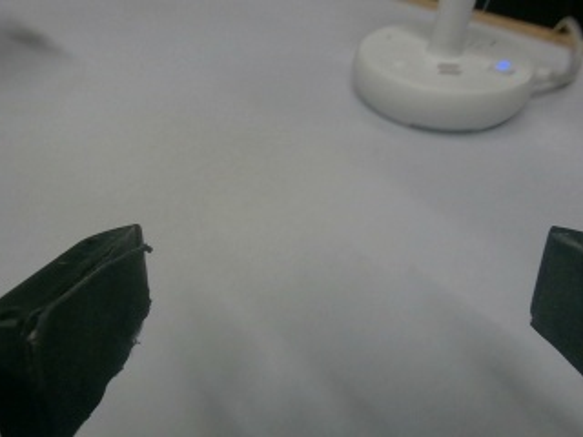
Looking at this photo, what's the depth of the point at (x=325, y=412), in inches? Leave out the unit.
5.2

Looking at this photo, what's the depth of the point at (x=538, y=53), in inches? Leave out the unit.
13.2

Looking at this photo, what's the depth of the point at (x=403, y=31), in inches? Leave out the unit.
11.4

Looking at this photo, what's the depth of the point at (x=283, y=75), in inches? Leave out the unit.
12.0

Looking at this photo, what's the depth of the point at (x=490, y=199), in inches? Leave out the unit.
8.1

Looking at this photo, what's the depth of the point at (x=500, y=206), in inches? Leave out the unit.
7.9

